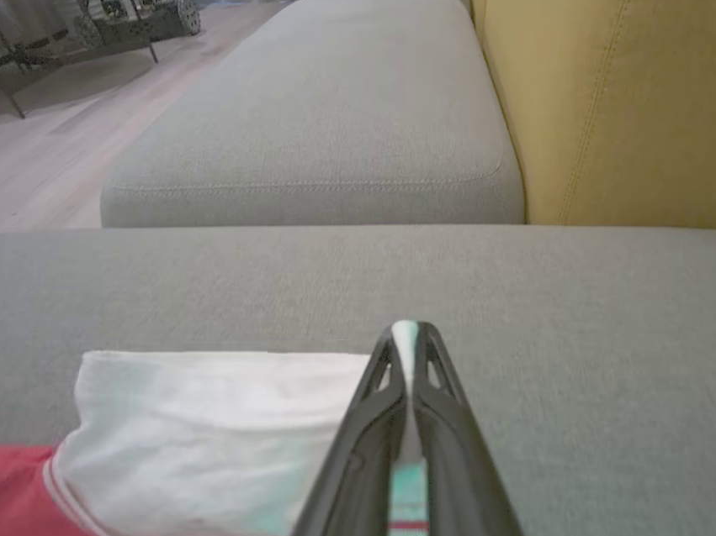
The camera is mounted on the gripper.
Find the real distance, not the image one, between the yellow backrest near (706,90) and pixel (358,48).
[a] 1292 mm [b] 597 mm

[b] 597 mm

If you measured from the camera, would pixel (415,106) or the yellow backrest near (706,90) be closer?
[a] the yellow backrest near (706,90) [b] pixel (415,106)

[a] the yellow backrest near (706,90)

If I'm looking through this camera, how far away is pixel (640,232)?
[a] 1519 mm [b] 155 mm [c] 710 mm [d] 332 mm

[d] 332 mm

